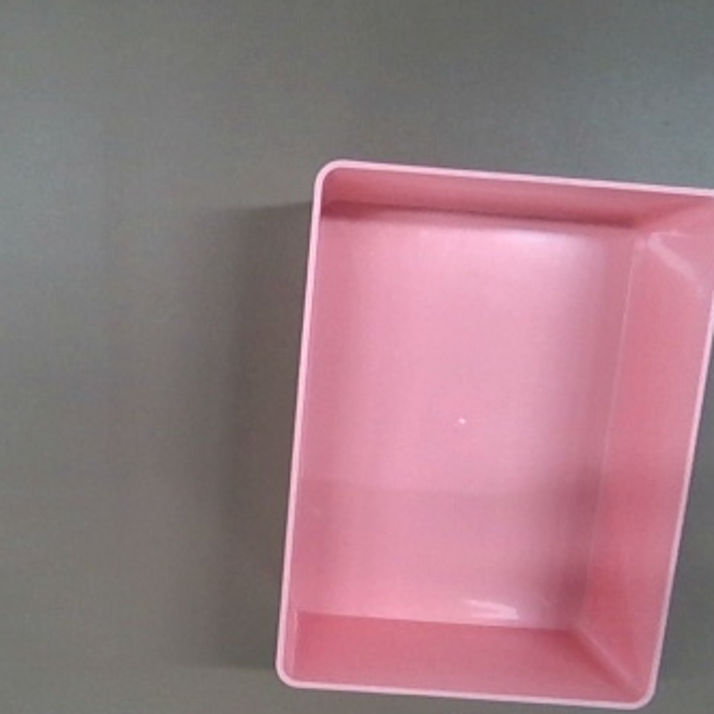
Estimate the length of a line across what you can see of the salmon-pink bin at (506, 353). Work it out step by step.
Actual size ≈ 25.4 cm
Edge pixels: (297, 421), (694, 453)
Apparent size = √((694 - 297)² + (453 - 421)²) = 398 px
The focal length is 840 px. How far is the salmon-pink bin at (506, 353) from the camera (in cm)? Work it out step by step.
Distance from the camera = focal length · actual size / apparent size = 840 · 25.4 / 398 = 53.6 cm
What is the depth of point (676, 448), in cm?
51.1
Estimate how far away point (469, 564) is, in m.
0.610
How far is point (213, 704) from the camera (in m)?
0.633
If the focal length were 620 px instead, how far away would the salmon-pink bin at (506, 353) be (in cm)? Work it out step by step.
Distance from the camera = focal length · actual size / apparent size = 620 · 25.4 / 398 = 39.6 cm
